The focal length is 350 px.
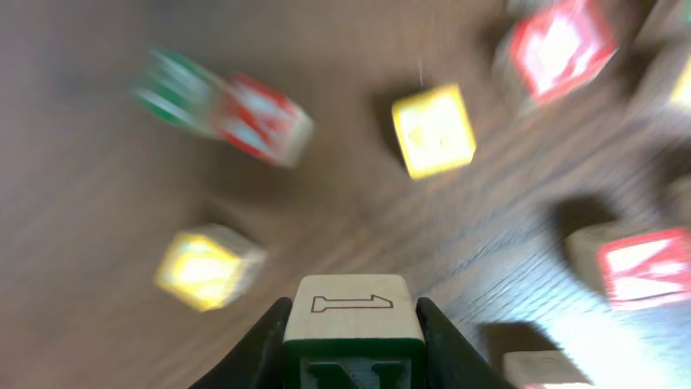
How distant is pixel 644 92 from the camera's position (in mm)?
162

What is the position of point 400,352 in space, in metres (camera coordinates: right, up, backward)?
(0.010, -0.032, -0.070)

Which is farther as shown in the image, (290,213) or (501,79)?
(290,213)

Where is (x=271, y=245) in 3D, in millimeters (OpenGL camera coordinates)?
(-44, -29, -201)

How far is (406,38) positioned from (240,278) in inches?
6.05

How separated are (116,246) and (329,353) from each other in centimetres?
20.2

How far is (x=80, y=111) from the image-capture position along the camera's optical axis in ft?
0.71

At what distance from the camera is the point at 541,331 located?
18.1 cm

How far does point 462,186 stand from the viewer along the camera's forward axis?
0.602 ft

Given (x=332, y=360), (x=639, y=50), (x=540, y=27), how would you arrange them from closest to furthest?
(x=332, y=360) → (x=540, y=27) → (x=639, y=50)

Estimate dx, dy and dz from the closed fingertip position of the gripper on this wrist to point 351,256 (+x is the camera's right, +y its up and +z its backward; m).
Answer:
(0.003, 0.000, -0.099)

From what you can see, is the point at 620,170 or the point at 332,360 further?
the point at 620,170

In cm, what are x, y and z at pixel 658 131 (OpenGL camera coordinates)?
(15.0, 3.1, -16.8)

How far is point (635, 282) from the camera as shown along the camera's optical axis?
14.6 cm

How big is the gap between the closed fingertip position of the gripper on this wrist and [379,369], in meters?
0.03

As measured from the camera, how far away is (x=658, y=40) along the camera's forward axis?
160mm

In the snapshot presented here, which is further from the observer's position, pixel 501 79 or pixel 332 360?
pixel 501 79

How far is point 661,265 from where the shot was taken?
144 millimetres

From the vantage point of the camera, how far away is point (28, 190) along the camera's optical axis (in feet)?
0.73

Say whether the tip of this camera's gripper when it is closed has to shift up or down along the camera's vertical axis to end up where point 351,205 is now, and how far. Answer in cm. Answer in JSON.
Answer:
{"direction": "up", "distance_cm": 2.8}

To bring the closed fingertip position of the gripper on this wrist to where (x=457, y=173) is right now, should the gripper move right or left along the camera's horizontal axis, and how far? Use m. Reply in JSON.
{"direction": "right", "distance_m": 0.058}

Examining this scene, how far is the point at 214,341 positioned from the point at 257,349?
0.16 m

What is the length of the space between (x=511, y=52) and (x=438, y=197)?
75 mm

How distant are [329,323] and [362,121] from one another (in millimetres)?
133

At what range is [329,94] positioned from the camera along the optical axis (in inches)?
7.52

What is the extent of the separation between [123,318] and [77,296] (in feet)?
0.12

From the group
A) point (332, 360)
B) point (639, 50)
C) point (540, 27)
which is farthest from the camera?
point (639, 50)
